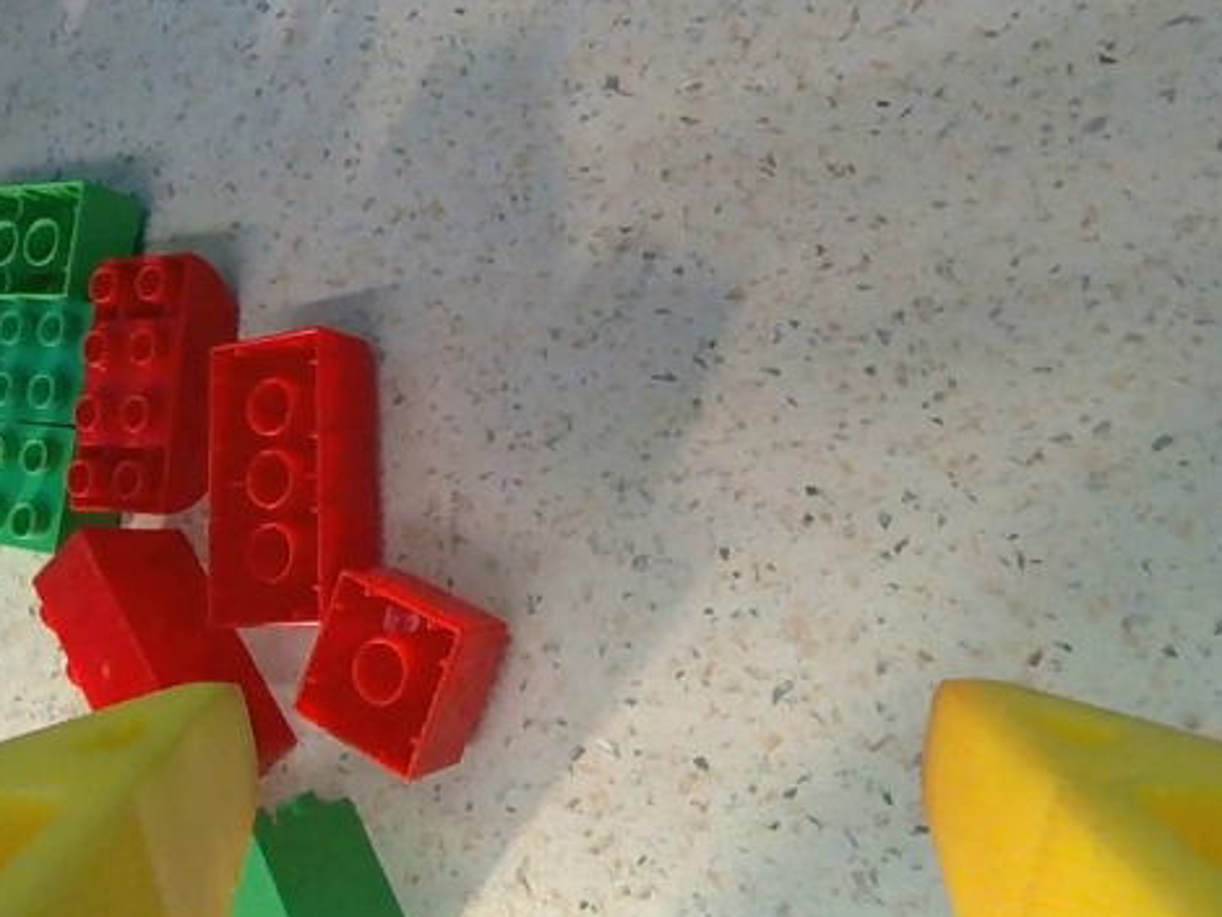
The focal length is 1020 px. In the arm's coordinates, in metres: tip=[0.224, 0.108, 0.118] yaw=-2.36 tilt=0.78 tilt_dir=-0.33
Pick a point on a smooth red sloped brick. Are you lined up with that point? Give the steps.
Smooth red sloped brick: pixel (402, 665)
Going straight down, the gripper lands at: (824, 658)
Error right in the image ~ -0.080 m
Error up in the image ~ -0.001 m
Image right, in the arm's axes = (cos(yaw), sin(yaw)) = (cos(-2.36), sin(-2.36)) = (-0.710, -0.704)
Image up, in the arm's axes = (-sin(yaw), cos(yaw)) = (0.704, -0.710)
Move = error right * image right + error up * image up = -0.080 * (-0.710, -0.704) + (-0.001) * (0.704, -0.710) = (0.056, 0.057) m
Target = tip + move = (0.224, 0.108) + (0.056, 0.057) = (0.280, 0.165) m
Distance to move = sqrt(0.056**2 + 0.057**2) = 0.080 m
Lined up (within 0.02 m)? 0.080 >= 0.02, so no
